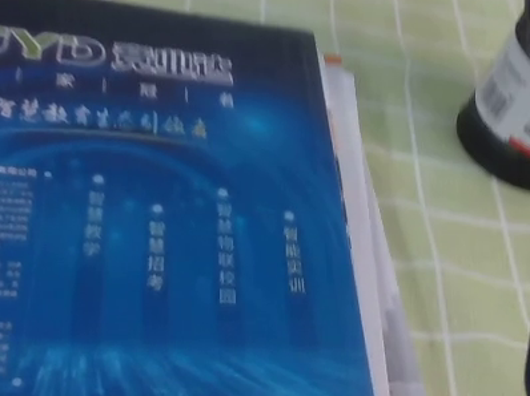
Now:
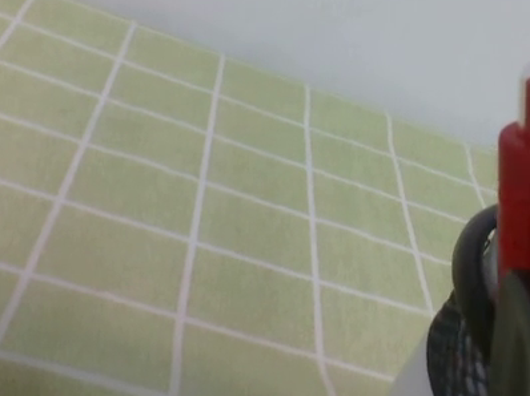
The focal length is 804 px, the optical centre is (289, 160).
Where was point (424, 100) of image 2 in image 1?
out of view
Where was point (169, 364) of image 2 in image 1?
[398, 58]
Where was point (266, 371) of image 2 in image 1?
[440, 60]
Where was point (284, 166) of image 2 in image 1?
out of view
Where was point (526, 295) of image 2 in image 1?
on the gripper
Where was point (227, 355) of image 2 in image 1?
[421, 54]
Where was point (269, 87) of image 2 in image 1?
out of view
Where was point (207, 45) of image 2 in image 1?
out of view
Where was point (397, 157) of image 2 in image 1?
out of view
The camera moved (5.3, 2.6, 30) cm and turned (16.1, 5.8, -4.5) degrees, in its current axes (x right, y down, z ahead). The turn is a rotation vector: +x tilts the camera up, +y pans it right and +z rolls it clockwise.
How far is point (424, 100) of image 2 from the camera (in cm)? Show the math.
Match in image 1: out of view, so can't triangulate
Depth by eye ~ 45.6 cm
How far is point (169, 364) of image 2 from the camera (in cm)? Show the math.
Match in image 1: (398, 58)
Lens distortion: small
Without the rotation = (398, 58) rotated by (-16.1, -5.8, 4.5) degrees = (315, 291)
Shift in x = 315 - 169 = 146 px
Pixels from centre = 315 - 289 = 26 px
Depth = (focal length * move right - pixels from centre * move ahead) / shift = (804 * 5.3 - 26 * 30) / 146 = (4261.2 - 780) / 146 = 3481.2 / 146 = 23.8 cm
